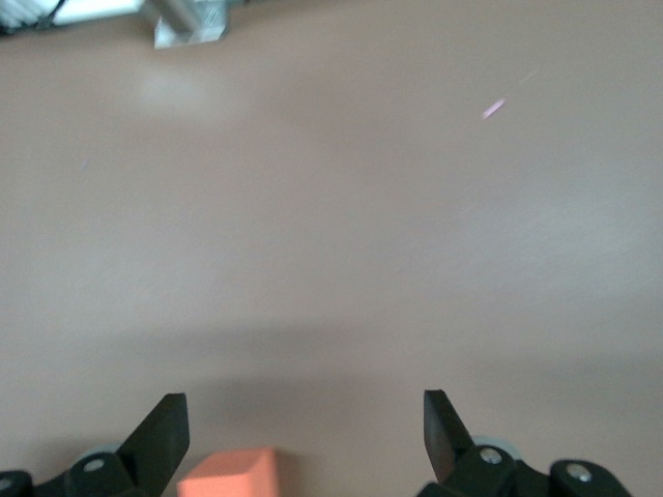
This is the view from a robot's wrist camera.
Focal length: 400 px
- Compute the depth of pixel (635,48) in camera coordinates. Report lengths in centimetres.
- ~38 centimetres.
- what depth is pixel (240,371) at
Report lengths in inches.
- ~16 inches.
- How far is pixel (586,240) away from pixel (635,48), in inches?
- ~8 inches.
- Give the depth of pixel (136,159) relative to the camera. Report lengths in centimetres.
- ~44 centimetres.
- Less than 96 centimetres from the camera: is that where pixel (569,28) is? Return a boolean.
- True
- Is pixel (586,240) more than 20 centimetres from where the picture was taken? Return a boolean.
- True
